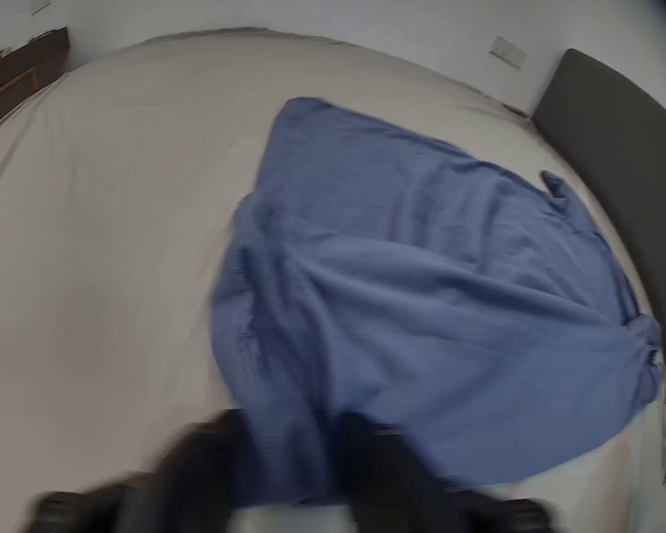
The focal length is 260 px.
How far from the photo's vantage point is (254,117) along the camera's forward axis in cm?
27.3

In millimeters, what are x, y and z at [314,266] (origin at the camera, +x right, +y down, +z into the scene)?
(-12, 0, 175)

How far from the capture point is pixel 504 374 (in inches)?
6.97

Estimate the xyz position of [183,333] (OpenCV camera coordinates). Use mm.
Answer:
(-81, 36, 126)

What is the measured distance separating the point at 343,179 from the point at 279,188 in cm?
6.3

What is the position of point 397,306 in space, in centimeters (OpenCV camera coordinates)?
(4.4, 2.6, 17.5)

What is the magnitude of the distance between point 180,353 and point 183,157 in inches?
7.21

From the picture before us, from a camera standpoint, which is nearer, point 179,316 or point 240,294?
point 179,316

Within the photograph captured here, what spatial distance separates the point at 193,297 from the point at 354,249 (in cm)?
11.4

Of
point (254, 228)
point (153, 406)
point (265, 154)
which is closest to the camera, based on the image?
point (153, 406)

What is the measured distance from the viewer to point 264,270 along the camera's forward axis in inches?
6.45

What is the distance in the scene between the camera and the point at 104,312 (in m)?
0.12

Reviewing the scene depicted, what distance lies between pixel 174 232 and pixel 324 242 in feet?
0.35

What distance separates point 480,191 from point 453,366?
222 millimetres

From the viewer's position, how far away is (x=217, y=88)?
0.32 meters

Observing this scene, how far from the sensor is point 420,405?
0.491 ft

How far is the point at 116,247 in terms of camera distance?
14.3 cm

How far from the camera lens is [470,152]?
0.36 metres

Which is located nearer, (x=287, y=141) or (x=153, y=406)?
(x=153, y=406)

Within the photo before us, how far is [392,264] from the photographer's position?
0.626ft

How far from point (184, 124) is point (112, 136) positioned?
0.09 metres

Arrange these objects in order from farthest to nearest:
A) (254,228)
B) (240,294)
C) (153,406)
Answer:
(254,228) > (240,294) > (153,406)

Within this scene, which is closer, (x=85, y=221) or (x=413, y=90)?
(x=85, y=221)
